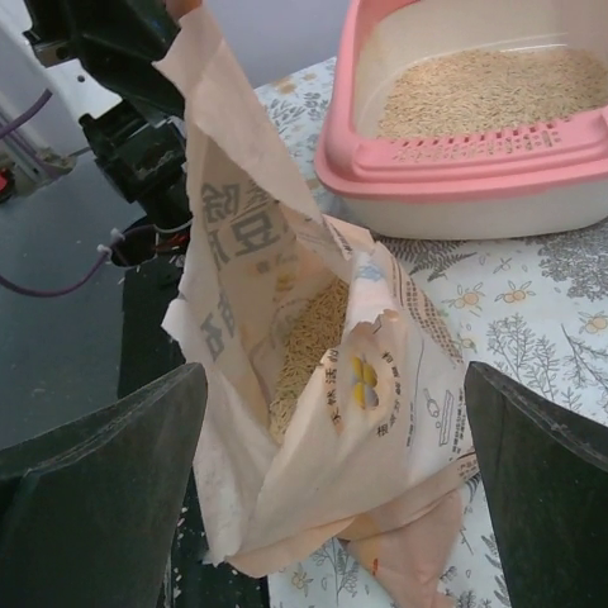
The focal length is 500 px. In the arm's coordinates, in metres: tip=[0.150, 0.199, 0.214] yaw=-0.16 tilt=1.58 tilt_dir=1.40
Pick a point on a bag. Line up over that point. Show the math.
Bag: at (374, 456)
Where the gripper would land: (395, 484)
Gap right in the image ~ -0.004 m
Gap up in the image ~ 0.003 m
Image right, in the arm's axes = (cos(yaw), sin(yaw)) = (cos(-0.16), sin(-0.16)) = (0.987, -0.159)
Image up, in the arm's axes = (-sin(yaw), cos(yaw)) = (0.159, 0.987)
Move = gap right * image right + gap up * image up = -0.004 * (0.987, -0.159) + 0.003 * (0.159, 0.987) = (-0.003, 0.004) m
Target = tip + move = (0.150, 0.199) + (-0.003, 0.004) = (0.147, 0.203) m
Distance to move = sqrt((-0.003)**2 + 0.004**2) = 0.005 m
Lined up already (within 0.02 m)? 0.005 < 0.02, so yes
